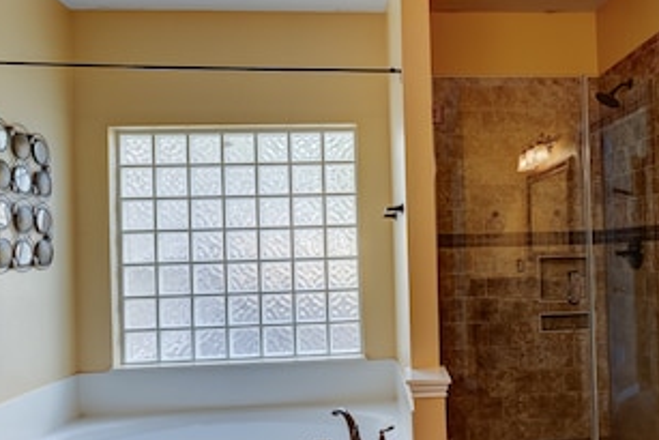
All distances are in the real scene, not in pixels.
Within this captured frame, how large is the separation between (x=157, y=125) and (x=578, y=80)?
2.51 meters

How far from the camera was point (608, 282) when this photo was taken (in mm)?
3504

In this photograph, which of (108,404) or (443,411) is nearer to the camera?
(443,411)

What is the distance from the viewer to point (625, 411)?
131 inches

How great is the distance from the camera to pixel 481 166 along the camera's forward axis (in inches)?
145

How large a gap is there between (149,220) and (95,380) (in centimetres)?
97

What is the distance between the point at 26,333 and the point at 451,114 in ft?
8.19

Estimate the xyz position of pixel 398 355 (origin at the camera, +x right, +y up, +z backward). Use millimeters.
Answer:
(412, -787, -3609)

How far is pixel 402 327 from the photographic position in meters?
3.02

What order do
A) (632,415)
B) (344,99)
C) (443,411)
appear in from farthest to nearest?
(344,99) → (632,415) → (443,411)

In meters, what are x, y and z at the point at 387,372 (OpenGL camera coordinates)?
(0.36, -0.91, -3.70)

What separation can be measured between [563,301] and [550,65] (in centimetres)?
145

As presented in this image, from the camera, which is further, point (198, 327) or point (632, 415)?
point (198, 327)

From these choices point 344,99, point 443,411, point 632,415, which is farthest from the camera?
point 344,99

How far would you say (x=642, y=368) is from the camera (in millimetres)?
3220

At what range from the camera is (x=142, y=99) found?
394 centimetres

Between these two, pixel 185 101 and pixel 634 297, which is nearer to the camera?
pixel 634 297

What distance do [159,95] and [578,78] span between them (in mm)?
2498

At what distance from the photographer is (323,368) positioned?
3713 mm

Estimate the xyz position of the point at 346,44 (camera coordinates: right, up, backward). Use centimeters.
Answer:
(13, 106, -390)

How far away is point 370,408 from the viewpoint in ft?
11.6

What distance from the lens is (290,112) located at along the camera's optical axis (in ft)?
12.8

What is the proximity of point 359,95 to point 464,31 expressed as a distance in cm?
74
